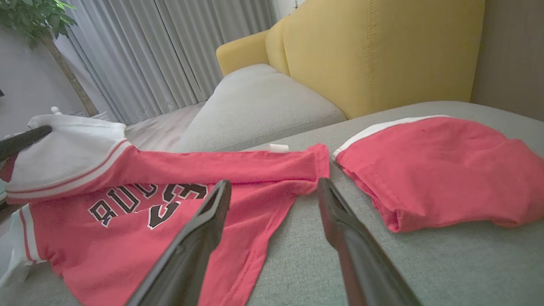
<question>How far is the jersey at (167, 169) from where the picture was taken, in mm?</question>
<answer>289</answer>
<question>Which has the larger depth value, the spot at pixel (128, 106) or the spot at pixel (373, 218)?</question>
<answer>spot at pixel (128, 106)</answer>
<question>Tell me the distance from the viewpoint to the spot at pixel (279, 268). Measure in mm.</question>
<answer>177</answer>
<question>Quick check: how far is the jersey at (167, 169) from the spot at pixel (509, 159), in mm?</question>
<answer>372</answer>
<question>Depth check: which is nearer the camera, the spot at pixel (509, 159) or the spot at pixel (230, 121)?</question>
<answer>spot at pixel (509, 159)</answer>
